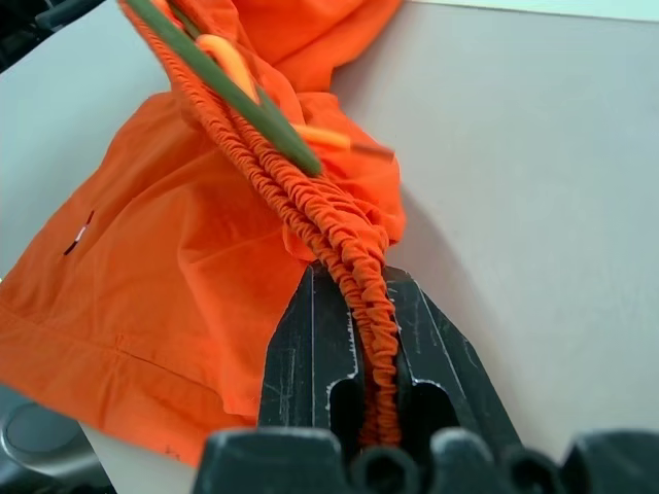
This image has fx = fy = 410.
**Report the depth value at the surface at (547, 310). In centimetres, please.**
14.5 centimetres

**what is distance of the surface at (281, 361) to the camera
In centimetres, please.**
6.2 centimetres

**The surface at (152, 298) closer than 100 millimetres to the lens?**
No

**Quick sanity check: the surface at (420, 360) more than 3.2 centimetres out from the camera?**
Yes

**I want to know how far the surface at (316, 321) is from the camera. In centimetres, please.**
6.5 centimetres

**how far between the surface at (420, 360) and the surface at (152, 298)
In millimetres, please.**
166 millimetres

